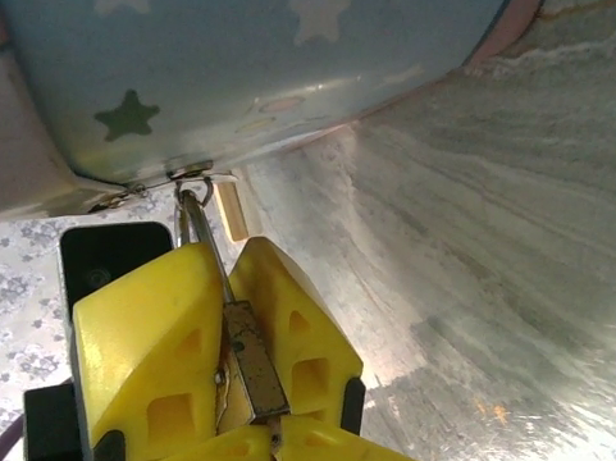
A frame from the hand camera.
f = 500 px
**What's the camera-distance offset of pixel <279, 236> beyond pixel <534, 387>, in cm?**
18.7

**How do pixel <607, 429> and pixel <355, 160> compare, which is closer to the camera?**
pixel <607, 429>

**In this photo, does pixel <327, 446> lie less than 3 centimeters from the point the shot was taken from?**
No.

**From the camera's point of view, is pixel <471, 284> or pixel <378, 256> farther away?**
pixel <378, 256>

**Judging from the image, how far is pixel <355, 160> from pixel <279, 236>, in cm?**
14.3

**How much distance lies between pixel <534, 387> and pixel <378, 256>, point to point, in cm?**
6.0

